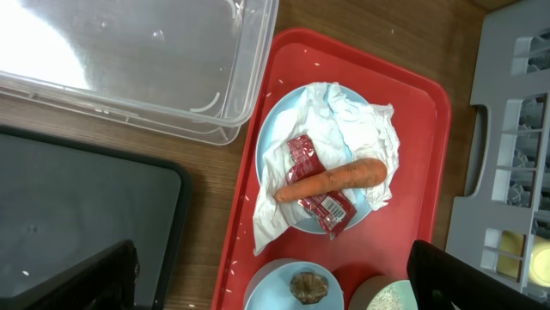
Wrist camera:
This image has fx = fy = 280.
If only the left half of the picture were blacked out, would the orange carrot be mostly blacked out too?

no

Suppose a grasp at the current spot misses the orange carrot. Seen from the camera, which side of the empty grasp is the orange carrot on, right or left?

right

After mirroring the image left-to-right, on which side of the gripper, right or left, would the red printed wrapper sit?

left

